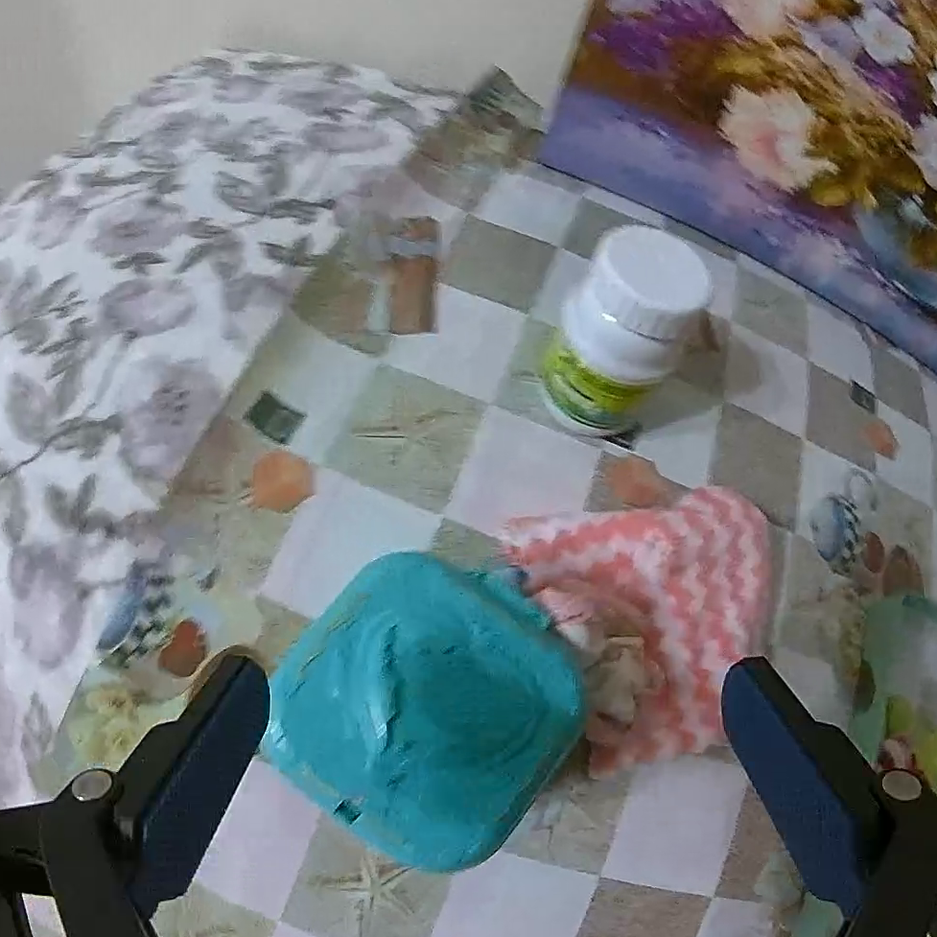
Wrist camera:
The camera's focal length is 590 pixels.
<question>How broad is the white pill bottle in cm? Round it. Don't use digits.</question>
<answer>six centimetres</answer>
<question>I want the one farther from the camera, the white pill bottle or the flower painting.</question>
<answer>the flower painting</answer>
